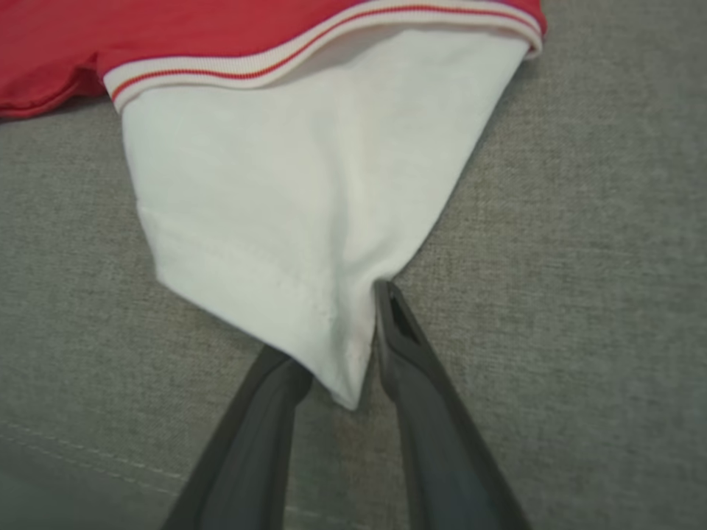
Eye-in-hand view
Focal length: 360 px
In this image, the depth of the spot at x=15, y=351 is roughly 11.2 centimeters.
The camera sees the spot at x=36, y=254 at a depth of 12.2 centimeters.
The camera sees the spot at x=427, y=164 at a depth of 10.2 centimeters.
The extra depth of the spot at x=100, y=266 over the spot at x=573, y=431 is 3.5 centimeters.
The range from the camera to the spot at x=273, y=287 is 8.9 centimeters.
